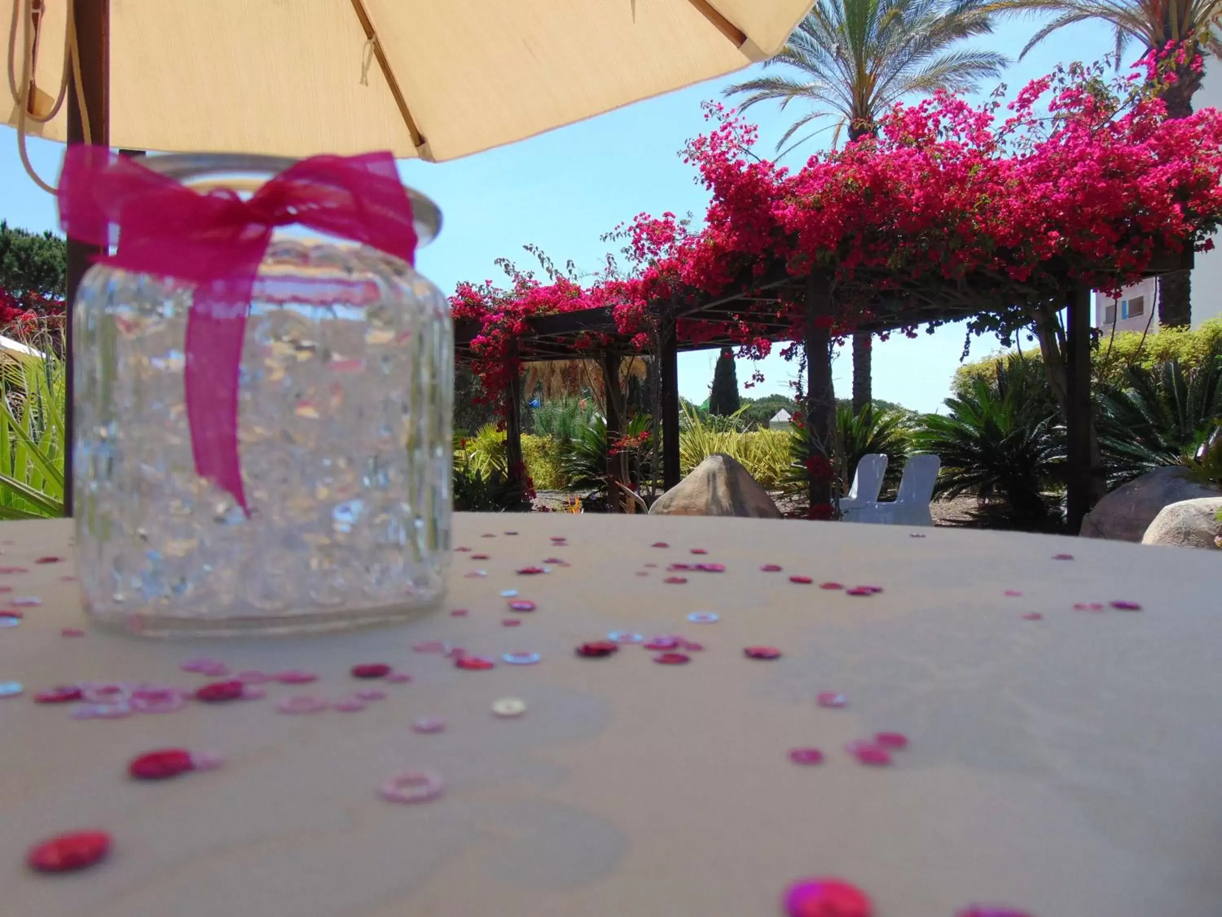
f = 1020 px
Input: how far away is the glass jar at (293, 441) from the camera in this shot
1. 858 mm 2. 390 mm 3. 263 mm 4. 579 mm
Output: 3.
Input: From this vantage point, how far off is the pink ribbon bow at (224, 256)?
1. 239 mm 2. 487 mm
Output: 1.
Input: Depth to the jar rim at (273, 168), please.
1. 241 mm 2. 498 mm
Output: 1.
